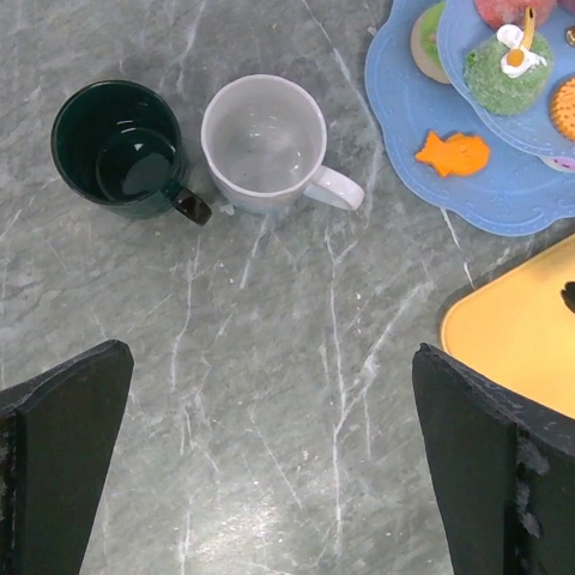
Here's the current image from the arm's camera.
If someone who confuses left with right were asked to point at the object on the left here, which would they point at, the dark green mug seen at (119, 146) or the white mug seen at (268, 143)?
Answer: The white mug.
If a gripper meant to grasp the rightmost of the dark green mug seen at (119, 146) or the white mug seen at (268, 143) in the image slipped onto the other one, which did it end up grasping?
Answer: The dark green mug.
